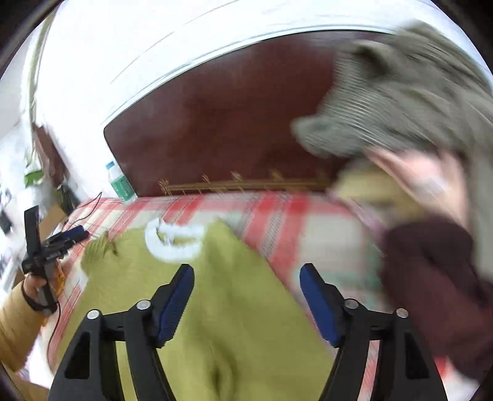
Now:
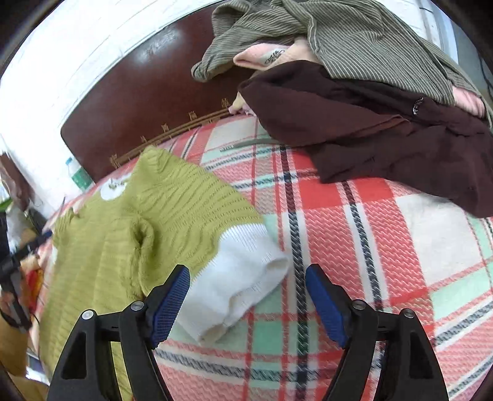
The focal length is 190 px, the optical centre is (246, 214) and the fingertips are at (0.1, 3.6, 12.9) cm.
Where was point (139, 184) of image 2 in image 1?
[207, 285]
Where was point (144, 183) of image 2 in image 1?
[215, 286]
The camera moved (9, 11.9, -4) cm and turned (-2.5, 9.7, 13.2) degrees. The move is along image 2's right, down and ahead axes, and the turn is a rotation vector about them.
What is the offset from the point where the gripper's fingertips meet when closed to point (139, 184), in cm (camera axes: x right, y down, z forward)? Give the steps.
In image 1: (207, 285)
Lens distortion: too large to triangulate
Estimated depth ≈ 22.0 cm
Right of the camera ≈ -14.2 cm
Down from the camera ≈ -4.0 cm
Offset = (right, down, depth) − fingertips = (-14.2, -4.0, 22.0) − (0.1, 3.6, 12.9) = (-14.3, -7.6, 9.1) cm
If I closed now, would that point be between the fingertips? no
